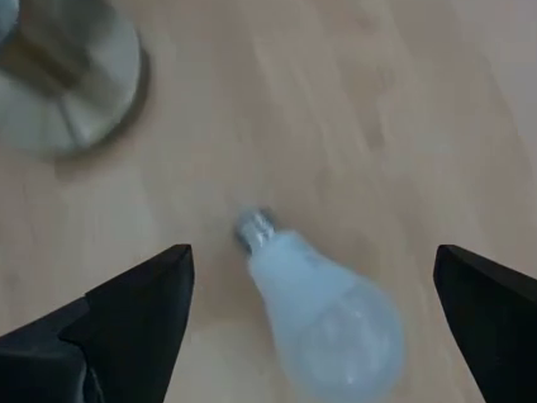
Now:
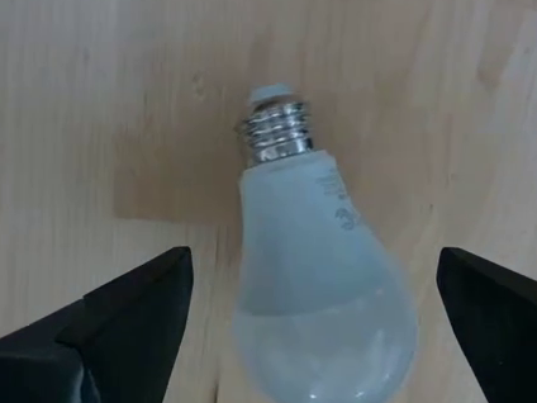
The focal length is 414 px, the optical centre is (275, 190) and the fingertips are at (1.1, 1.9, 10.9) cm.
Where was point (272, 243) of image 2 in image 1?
[278, 292]
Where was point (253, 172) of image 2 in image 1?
[252, 259]
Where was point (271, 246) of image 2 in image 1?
[279, 294]
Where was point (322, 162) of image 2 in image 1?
[286, 235]
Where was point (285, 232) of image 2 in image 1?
[278, 284]
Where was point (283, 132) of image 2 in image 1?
[258, 228]
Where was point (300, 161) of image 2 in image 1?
[273, 240]
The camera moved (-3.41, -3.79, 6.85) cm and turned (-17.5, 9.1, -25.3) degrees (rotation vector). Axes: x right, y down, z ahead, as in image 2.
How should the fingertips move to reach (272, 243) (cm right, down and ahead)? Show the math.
Match in image 1: (278, 292)
Lens distortion: small
With the camera's turn undone = (278, 292) rotated by (17.5, -9.1, 25.3) degrees = (198, 145)
Shift in y = 145 - 243 = -98 px
Pixels from centre = 145 - 190 = -45 px
Depth = (focal length * move down - pixels from centre * move ahead) / shift = (414 * (-3.79) - (-45) * 6.85) / (-98) = (-1569.06 - (-308.25)) / (-98) = -1260.81 / (-98) = 12.9 cm
Right of the camera = (x - centre x) * depth / focal length = (272 - 275) * 12.9 / 414 = -0.1 cm
Down from the camera = (y - centre y) * depth / focal length = (243 - 190) * 12.9 / 414 = 1.7 cm
From the fingertips = (right, down, depth) - fingertips = (-0.1, 1.7, 12.9) - (1.1, 1.9, 10.9) = (-1.2, -0.2, 2.0) cm
Between the fingers? no
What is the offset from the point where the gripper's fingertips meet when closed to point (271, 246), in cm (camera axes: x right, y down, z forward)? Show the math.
Match in image 1: (279, 294)
Lens distortion: small
With the camera's turn undone = (279, 294) rotated by (17.5, -9.1, 25.3) degrees = (198, 147)
Shift in y = 147 - 246 = -99 px
Pixels from centre = 147 - 190 = -43 px
Depth = (focal length * move down - pixels from centre * move ahead) / shift = (414 * (-3.79) - (-43) * 6.85) / (-99) = (-1569.06 - (-294.55)) / (-99) = -1274.51 / (-99) = 12.9 cm
Right of the camera = (x - centre x) * depth / focal length = (271 - 275) * 12.9 / 414 = -0.1 cm
Down from the camera = (y - centre y) * depth / focal length = (246 - 190) * 12.9 / 414 = 1.7 cm
From the fingertips = (right, down, depth) - fingertips = (-0.1, 1.7, 12.9) - (1.1, 1.9, 10.9) = (-1.2, -0.2, 2.0) cm
Between the fingers? no
